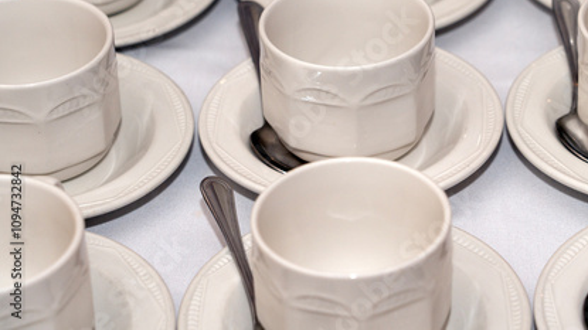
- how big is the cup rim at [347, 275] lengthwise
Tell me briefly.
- Probably 3.1 in.
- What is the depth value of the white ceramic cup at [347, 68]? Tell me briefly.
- It's about 29.5 in away.
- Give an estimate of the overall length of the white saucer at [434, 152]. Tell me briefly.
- It's about 5.8 in long.
